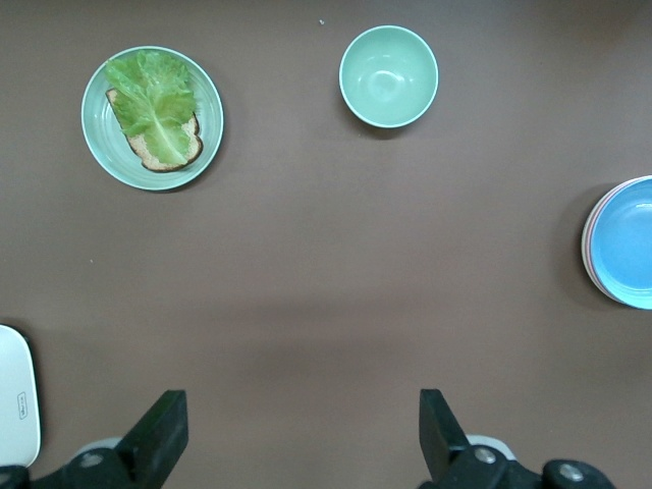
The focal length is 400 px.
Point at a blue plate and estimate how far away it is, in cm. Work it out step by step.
Location: (621, 239)
Endpoints: (621, 188), (621, 302)
Size in the image = 302 − 188 = 114 px
Actual size ≈ 16.8 cm
Distance from the camera = focal length × actual size / size in the image = 400 × 16.8 / 114 = 58.9 cm
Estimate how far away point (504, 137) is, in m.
0.593
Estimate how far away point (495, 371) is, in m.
0.626
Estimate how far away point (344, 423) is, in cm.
62.8
